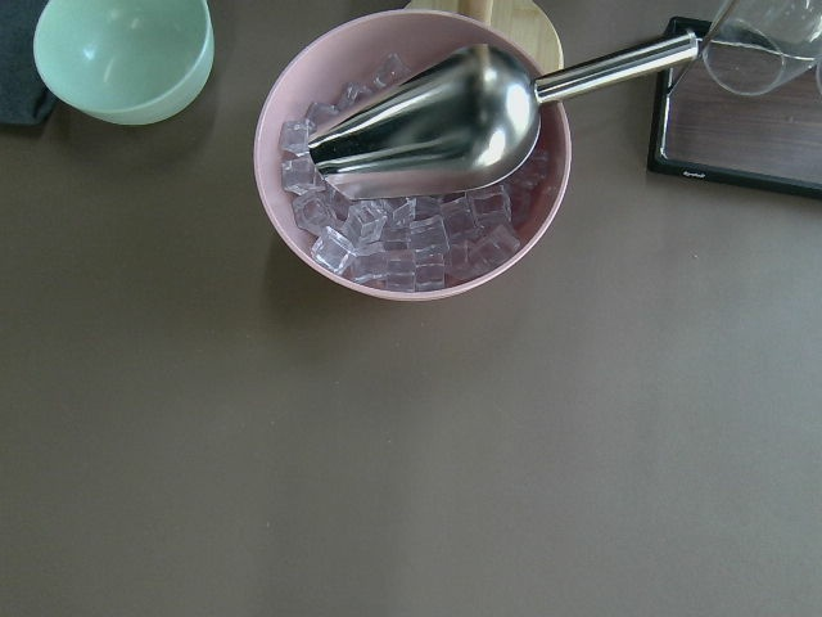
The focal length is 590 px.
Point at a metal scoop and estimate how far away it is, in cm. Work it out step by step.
Location: (455, 129)
Endpoints: (474, 45), (532, 149)
Size in pixels = √((532 - 474)² + (149 - 45)²) = 119 px
Actual size ≈ 7.2 cm
Distance from the camera = focal length × actual size / size in pixels = 590 × 7.2 / 119 = 35.7 cm
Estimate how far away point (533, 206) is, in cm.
39.3
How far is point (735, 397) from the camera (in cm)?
42.2
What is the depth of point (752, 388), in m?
0.42
